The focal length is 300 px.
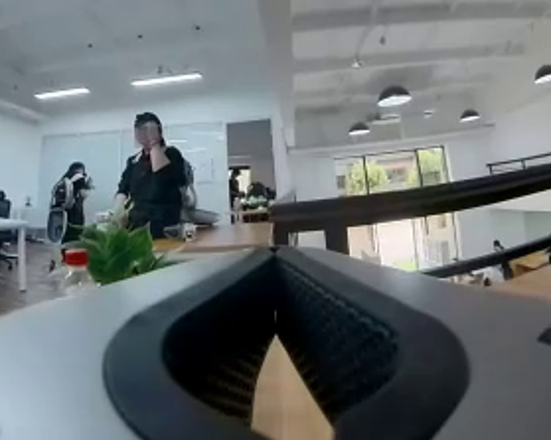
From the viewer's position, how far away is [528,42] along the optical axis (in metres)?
4.63

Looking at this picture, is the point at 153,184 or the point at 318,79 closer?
the point at 153,184

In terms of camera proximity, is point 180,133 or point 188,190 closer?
point 188,190

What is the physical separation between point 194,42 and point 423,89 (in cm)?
522.9

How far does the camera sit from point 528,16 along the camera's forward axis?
3.69 m

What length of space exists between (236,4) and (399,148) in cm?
479.1

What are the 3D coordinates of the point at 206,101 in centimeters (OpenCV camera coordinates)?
(-145.8, -237.6, 572.1)

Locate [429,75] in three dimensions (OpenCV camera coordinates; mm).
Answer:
(3636, -3091, 5847)

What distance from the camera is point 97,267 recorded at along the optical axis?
45.9cm

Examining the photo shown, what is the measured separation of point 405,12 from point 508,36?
2.93m

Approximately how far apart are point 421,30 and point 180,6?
4.38 metres

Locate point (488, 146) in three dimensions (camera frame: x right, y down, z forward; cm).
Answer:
(516.2, -140.6, 622.6)

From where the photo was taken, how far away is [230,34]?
4516 mm

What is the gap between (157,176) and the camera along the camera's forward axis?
80.42 inches

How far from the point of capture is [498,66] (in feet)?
17.65

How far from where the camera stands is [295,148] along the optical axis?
6.62 m

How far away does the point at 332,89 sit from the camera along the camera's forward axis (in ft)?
20.13

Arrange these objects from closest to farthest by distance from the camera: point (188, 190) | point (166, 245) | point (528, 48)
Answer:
point (166, 245)
point (188, 190)
point (528, 48)

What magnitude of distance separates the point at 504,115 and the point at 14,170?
36.758ft

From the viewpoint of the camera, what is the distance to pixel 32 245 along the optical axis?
569.5 cm

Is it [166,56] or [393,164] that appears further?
[393,164]

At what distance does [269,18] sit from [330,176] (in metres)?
5.21

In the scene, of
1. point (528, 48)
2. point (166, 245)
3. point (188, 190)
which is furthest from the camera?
point (528, 48)
